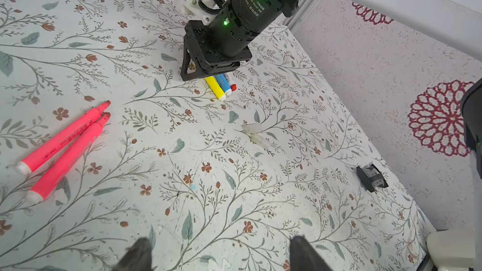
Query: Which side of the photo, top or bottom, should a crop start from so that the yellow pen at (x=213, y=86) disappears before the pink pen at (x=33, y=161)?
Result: Top.
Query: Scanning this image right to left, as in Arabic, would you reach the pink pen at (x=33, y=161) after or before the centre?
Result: After.
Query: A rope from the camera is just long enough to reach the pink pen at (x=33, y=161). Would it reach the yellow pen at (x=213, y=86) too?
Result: No.
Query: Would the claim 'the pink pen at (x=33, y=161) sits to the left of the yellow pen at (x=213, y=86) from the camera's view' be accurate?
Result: Yes.
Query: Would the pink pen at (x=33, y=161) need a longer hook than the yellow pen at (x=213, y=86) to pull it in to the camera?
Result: No.
